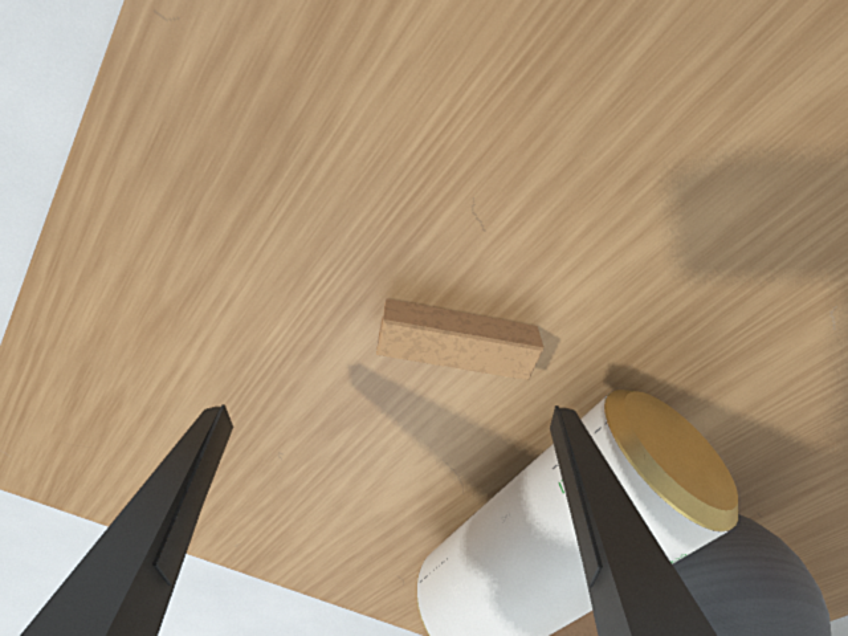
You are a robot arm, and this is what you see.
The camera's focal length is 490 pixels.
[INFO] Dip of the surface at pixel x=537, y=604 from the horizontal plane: 21°
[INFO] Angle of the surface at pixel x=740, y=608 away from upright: 27°
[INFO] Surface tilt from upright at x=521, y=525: 16°
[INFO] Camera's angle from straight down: 36°
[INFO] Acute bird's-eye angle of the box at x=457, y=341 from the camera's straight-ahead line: 78°
